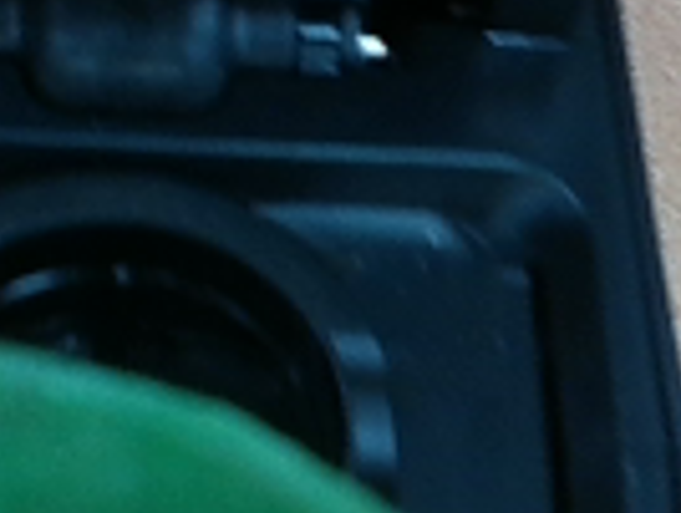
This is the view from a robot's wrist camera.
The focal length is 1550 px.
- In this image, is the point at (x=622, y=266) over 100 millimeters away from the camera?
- Yes.
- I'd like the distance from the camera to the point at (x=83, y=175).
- I'd estimate 168 millimeters.
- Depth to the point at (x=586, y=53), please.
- Somewhere near 184 millimeters.
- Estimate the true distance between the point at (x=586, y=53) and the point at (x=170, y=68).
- The distance is about 50 millimeters.
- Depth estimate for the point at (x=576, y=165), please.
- Roughly 176 millimeters.
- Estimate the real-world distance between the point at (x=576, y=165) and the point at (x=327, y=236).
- It comes to 29 millimeters.
